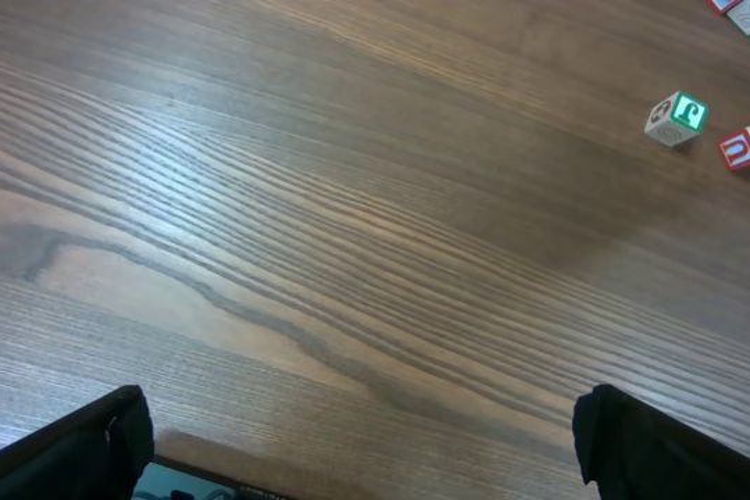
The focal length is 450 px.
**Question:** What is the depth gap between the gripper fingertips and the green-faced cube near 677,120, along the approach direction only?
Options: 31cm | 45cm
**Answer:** 31cm

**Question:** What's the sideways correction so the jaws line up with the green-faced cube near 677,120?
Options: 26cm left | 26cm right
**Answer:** 26cm right

